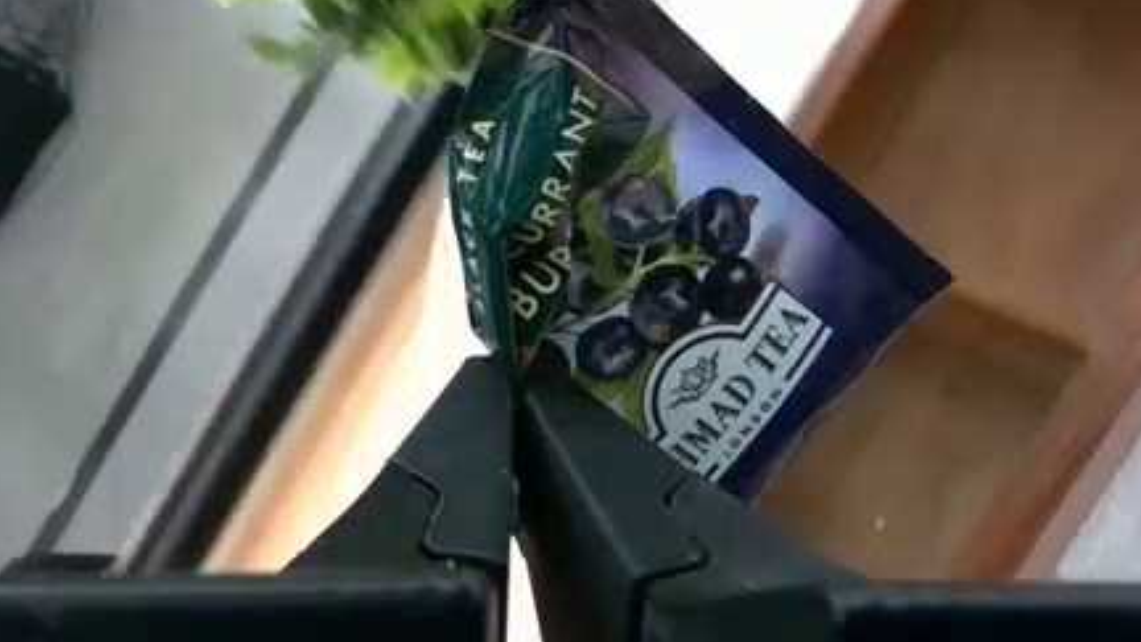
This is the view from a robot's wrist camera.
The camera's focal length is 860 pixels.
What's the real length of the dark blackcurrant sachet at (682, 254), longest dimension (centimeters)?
6.1

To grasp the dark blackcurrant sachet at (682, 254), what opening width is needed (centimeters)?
4.0

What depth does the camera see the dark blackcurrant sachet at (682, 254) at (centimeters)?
10.7

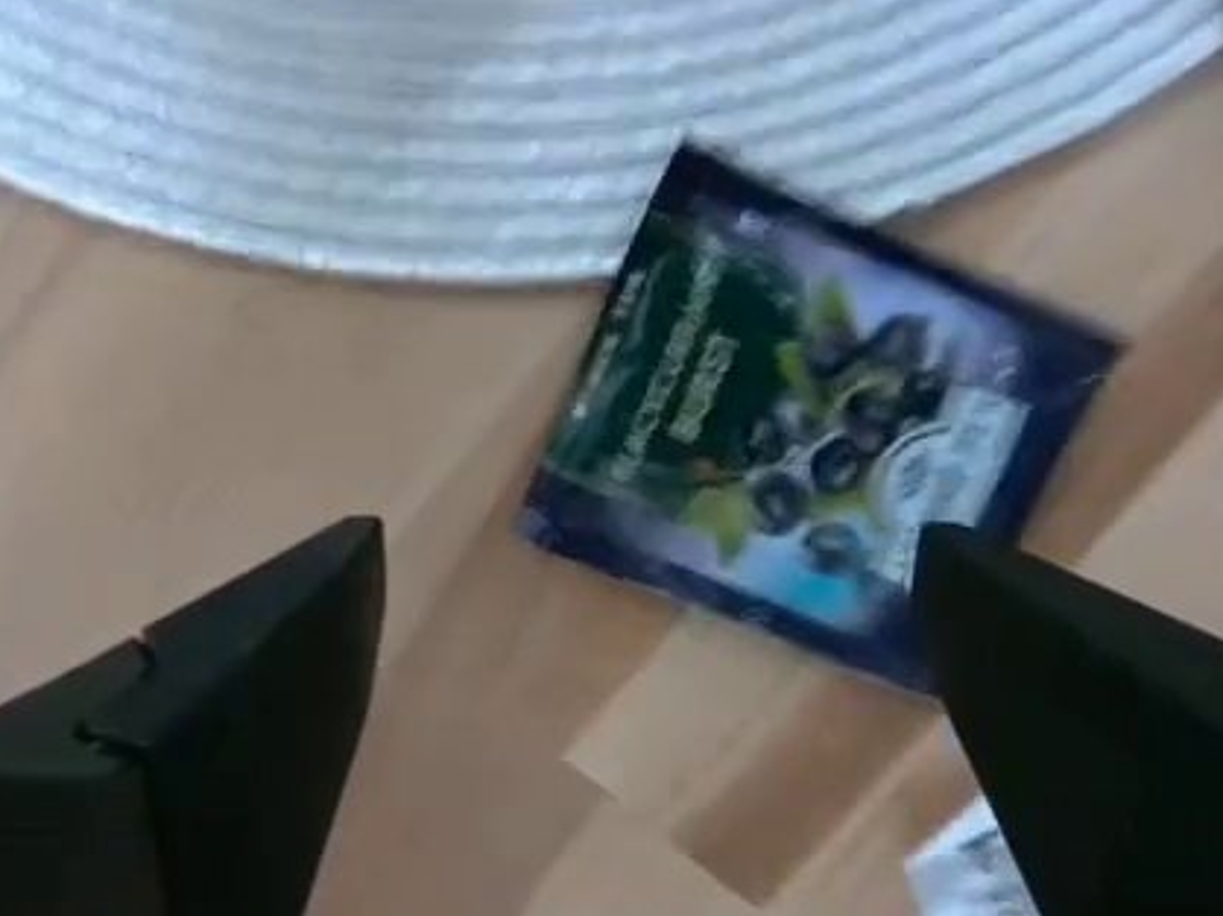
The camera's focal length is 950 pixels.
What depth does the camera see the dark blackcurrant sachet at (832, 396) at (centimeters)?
14.6

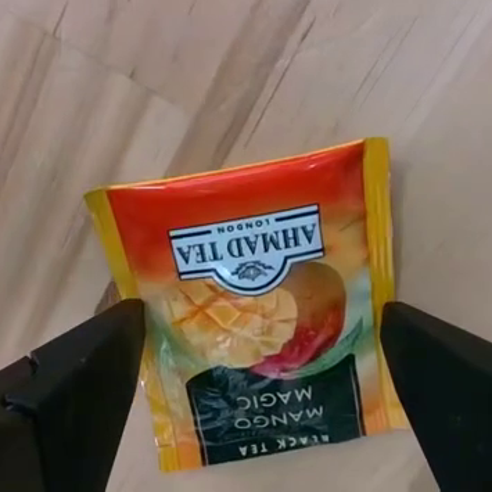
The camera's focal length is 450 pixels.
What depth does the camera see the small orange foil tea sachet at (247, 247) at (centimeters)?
9.4

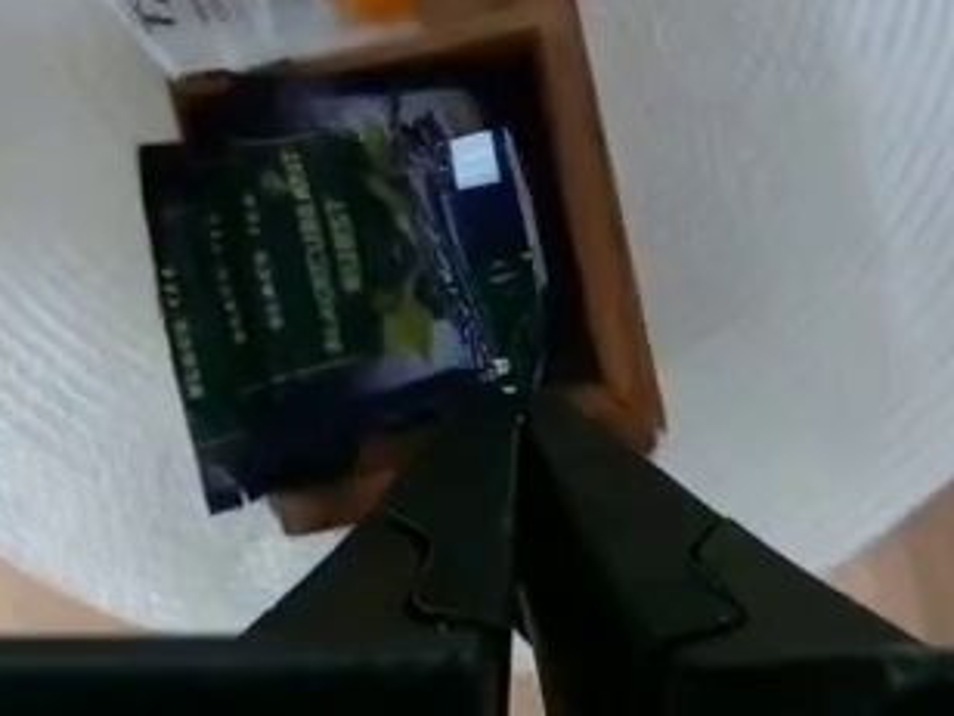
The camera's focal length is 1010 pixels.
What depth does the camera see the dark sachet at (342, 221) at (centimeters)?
18.3

